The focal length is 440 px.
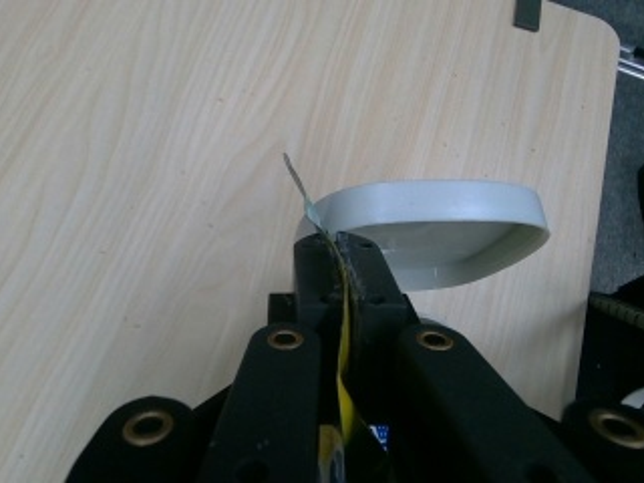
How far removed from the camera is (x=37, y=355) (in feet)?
0.804

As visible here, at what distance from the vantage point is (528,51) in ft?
1.199

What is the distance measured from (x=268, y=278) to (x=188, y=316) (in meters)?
0.055

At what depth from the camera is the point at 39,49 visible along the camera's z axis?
0.301m

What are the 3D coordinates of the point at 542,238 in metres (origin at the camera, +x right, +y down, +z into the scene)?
(0.063, -0.001, 0.128)

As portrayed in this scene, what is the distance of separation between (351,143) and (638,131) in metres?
1.185

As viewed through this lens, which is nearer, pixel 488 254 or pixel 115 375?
pixel 488 254

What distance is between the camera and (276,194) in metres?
0.297

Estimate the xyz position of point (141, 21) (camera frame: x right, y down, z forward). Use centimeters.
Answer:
(-13.7, -16.7, 31.9)

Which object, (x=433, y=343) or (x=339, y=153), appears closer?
(x=433, y=343)

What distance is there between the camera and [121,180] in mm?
283

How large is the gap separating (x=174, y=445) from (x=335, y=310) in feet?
0.133

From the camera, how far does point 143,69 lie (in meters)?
0.308

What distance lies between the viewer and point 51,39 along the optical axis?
30.4 cm

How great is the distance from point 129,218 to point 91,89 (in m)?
0.103

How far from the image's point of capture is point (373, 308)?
8.2 cm

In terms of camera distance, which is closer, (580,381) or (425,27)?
(580,381)
